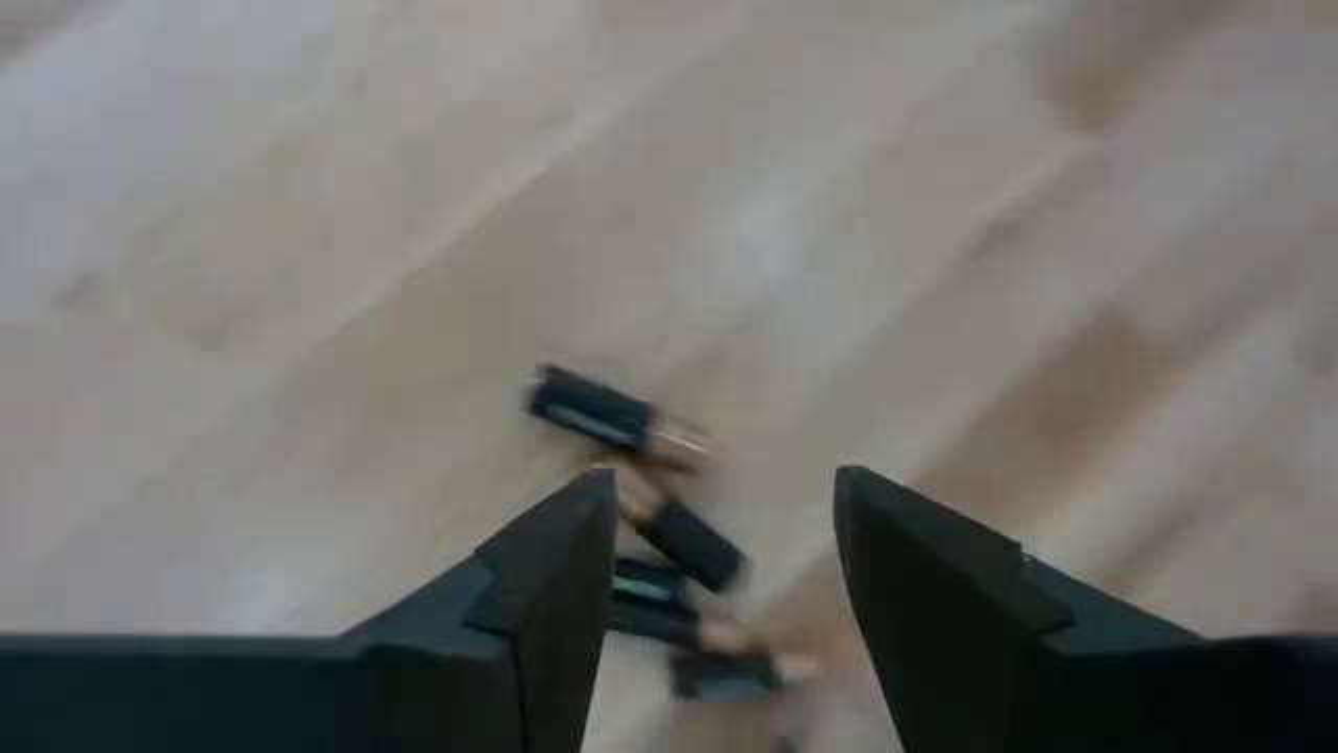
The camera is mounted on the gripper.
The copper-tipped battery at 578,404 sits seventeen centimetres from the camera.
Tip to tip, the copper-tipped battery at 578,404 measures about five centimetres.
